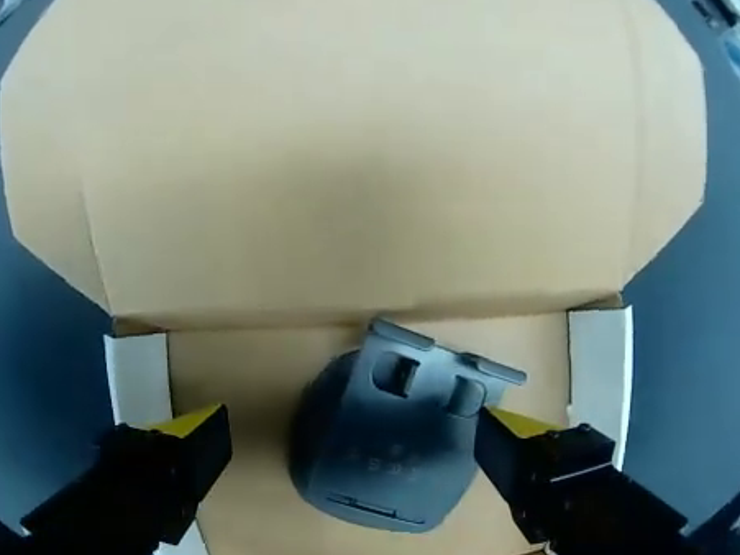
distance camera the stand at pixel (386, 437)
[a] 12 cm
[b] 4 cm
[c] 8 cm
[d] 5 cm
[a]

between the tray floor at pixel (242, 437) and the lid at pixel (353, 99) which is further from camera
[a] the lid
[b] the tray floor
[b]

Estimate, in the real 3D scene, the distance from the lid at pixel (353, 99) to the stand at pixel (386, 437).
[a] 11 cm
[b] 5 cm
[a]

